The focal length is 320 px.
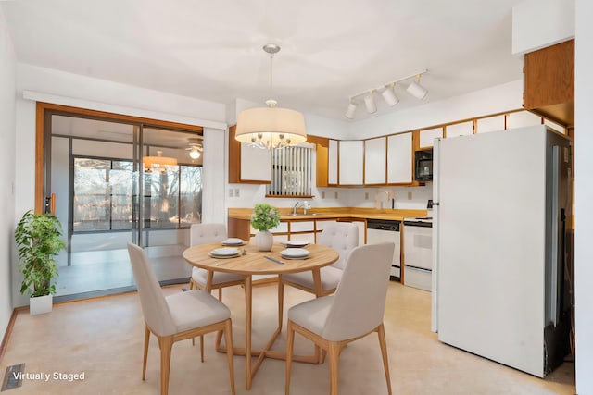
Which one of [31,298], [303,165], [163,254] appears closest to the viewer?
[31,298]

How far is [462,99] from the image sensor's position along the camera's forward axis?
4.03 metres

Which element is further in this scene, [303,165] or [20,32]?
[303,165]

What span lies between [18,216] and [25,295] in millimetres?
812

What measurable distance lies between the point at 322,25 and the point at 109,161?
2.90 metres

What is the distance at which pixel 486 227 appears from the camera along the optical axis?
232 cm

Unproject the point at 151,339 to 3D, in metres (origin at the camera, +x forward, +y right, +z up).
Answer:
(2.58, -1.16, -1.14)

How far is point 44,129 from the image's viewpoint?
341 cm

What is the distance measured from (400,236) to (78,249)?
12.9ft

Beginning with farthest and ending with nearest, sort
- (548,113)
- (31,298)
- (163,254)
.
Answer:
(163,254)
(31,298)
(548,113)

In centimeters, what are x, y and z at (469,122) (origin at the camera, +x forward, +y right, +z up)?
(397, 212, 92)

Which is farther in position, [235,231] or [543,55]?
[235,231]

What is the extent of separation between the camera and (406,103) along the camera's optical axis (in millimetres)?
4426

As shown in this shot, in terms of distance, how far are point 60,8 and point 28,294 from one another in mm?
2736

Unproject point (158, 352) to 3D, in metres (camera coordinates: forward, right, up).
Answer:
(2.38, -1.02, -1.15)

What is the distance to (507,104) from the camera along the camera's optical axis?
3.61 m

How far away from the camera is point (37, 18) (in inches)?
95.9

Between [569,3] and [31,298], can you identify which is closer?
[569,3]

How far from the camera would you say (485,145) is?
7.68 ft

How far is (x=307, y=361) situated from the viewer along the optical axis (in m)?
2.24

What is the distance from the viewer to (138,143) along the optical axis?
13.1 ft

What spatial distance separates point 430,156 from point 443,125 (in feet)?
1.45

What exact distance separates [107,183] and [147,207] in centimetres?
53
